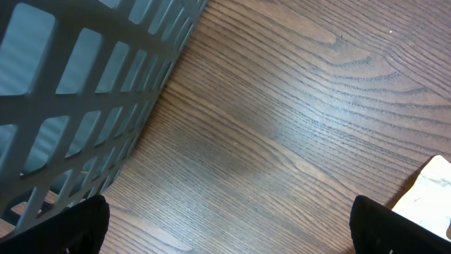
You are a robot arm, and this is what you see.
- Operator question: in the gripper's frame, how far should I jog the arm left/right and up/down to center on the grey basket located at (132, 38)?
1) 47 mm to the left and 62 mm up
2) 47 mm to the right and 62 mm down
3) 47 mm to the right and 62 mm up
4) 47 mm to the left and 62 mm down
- 1
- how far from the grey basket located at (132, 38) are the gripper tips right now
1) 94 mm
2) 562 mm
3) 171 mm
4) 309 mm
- 1
